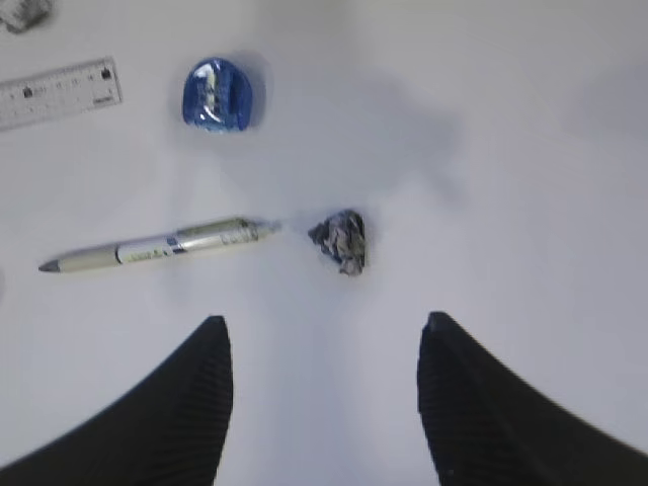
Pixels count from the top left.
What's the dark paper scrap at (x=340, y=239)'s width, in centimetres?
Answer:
Around 3.2 cm across.
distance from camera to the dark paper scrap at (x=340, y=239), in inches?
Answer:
Roughly 10.4 in from the viewpoint.
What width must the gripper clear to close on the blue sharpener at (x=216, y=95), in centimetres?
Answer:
It's about 3.8 cm across.
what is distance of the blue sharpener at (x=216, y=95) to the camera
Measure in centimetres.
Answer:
Close to 27.5 cm.
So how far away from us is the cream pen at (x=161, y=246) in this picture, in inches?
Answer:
About 11.5 in.
